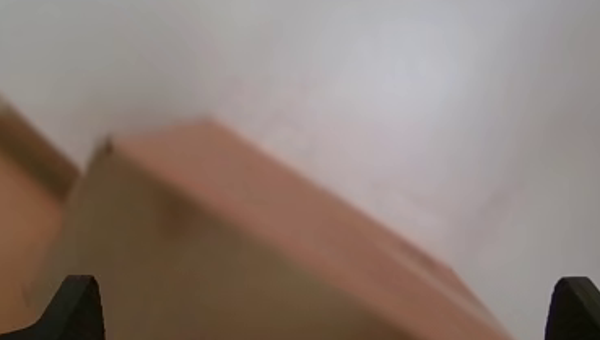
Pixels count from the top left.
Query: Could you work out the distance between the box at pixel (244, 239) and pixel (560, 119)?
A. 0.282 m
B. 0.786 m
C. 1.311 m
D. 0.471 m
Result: A.
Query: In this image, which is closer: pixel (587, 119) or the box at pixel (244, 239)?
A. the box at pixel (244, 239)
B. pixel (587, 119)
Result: A.
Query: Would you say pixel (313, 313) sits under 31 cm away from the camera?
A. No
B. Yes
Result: B.
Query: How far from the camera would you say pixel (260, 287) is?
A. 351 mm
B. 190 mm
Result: B.
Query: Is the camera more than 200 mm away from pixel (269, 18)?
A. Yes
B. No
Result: A.
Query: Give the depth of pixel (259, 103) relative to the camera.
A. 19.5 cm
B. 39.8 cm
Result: B.
